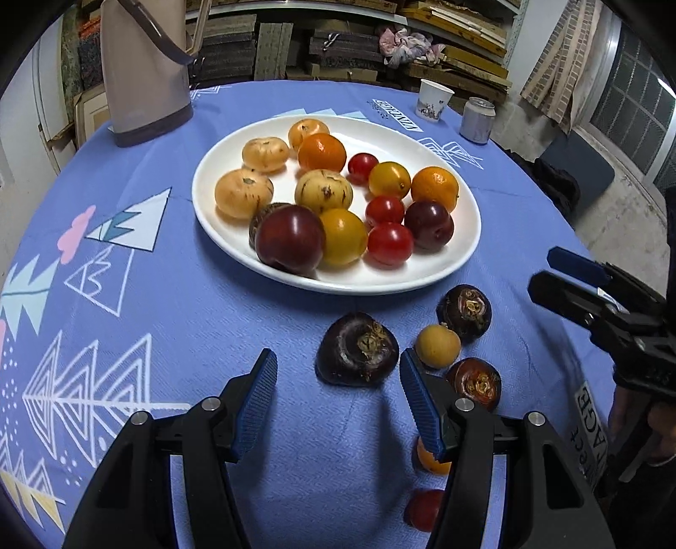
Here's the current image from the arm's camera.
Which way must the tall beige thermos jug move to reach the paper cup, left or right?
Right.

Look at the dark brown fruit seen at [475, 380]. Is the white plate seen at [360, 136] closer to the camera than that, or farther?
Farther.

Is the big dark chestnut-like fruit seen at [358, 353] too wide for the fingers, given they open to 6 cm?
No.

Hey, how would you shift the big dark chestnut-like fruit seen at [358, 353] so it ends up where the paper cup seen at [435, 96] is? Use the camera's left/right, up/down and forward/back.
17.9 cm right, 41.1 cm up, 24.7 cm forward.

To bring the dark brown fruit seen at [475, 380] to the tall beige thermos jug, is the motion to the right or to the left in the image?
Left.

